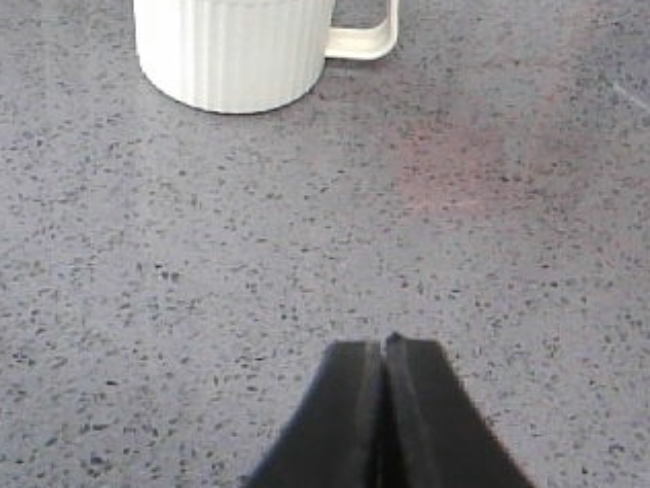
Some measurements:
Along the camera's optical axis, how much farther is the spot at x=103, y=29 than the spot at x=99, y=404? [cm]
The spot at x=103, y=29 is more remote from the camera than the spot at x=99, y=404 by 12.0 cm.

depth from camera for the spot at x=128, y=260
[cm]
In camera coordinates, the spot at x=128, y=260 has a depth of 34.1 cm.

Estimate the distance from the camera to the spot at x=414, y=52. [cm]
From where the picture was taken, the spot at x=414, y=52 is about 43.9 cm away.

